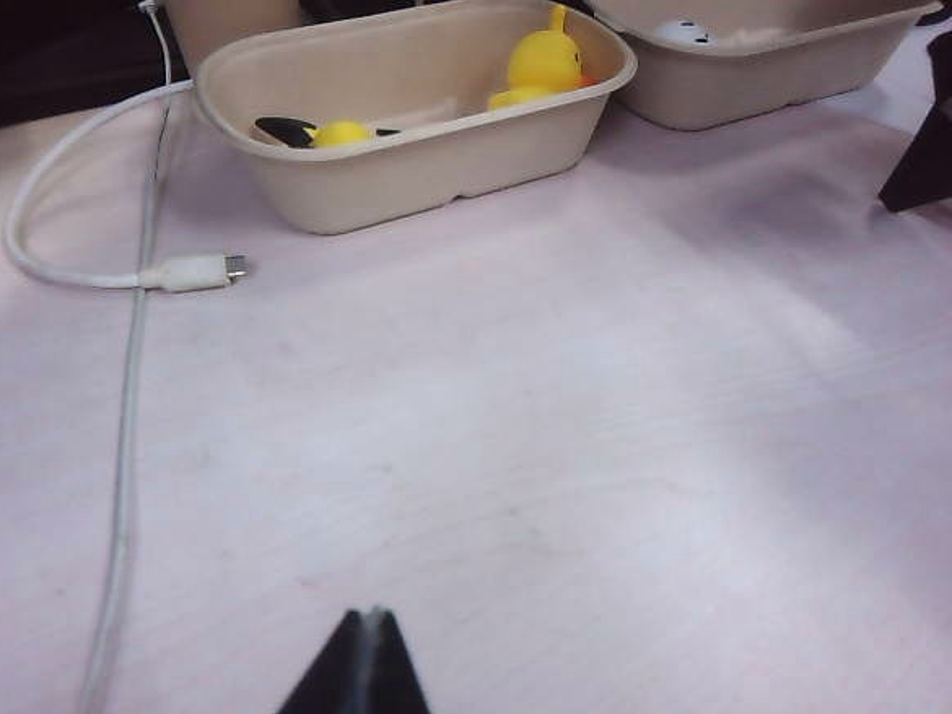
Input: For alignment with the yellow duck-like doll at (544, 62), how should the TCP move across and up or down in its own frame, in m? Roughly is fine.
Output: 0.05 right and 0.03 up
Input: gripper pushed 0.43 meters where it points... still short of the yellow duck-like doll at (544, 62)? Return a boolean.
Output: false
